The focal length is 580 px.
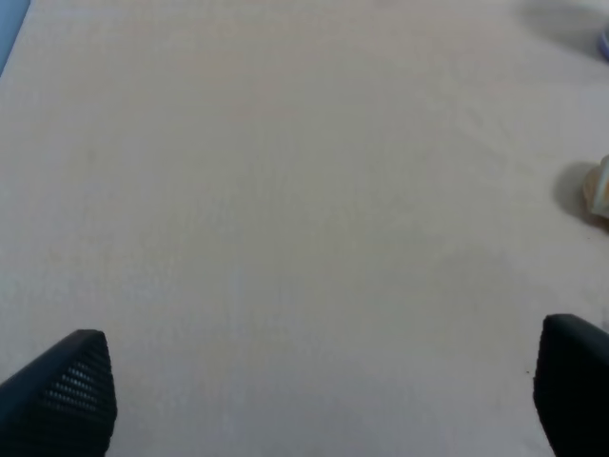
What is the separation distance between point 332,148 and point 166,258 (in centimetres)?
15.7

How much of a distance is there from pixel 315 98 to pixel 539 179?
0.624 feet

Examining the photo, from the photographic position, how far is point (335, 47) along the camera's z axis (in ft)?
1.72

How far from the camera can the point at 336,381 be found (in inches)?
14.29

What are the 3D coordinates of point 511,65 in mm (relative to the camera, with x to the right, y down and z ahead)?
(179, -144, 513)

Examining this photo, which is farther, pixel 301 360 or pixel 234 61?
pixel 234 61

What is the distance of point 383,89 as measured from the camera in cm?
49.8

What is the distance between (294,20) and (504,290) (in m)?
0.32

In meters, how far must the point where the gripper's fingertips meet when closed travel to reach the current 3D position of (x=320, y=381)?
0.25

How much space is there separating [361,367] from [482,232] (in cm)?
13.7

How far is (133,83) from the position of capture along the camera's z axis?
1.640 ft

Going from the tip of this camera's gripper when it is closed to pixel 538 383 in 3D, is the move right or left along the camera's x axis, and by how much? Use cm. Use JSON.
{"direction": "right", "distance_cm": 4.4}

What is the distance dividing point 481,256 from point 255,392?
183mm

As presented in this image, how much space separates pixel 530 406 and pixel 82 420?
1.032ft

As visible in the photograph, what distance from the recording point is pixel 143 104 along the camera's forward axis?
1.596 feet

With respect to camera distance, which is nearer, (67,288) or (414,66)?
(67,288)

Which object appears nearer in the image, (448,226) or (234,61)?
(448,226)

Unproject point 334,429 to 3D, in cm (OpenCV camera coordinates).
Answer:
(1.6, 11.9, 34.7)

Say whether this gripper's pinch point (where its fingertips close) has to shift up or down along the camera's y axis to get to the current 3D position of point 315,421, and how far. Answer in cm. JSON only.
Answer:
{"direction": "down", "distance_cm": 8.7}

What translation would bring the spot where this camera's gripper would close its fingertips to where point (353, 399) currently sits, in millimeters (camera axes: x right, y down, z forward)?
(25, 76, 237)

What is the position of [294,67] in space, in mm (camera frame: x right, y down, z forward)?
(-11, -143, 511)

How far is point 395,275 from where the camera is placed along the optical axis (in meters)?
0.40

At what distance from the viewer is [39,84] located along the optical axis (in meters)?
0.50

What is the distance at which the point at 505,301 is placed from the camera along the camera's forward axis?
0.39 m

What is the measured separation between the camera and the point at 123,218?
427mm
